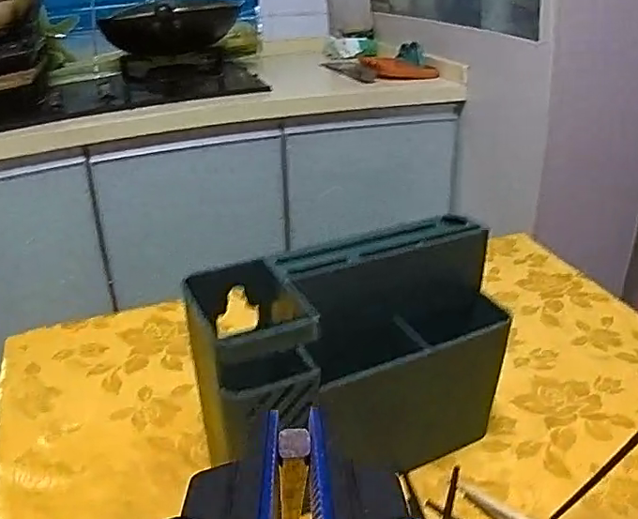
Pixel (429, 36) and pixel (16, 41): which is further from the camera?
Pixel (429, 36)
Can you measure pixel (429, 36) to pixel (347, 145)?
37.1 cm
Going by depth from the camera, is pixel (128, 430) the nearer one relative to pixel (225, 93)? Yes or no?
Yes
what depth is pixel (347, 145) at
113.4 cm
What distance separates pixel (89, 189) from the camera?
99.8 cm
In this picture, how far from the camera is pixel (185, 107)?
101.6 cm
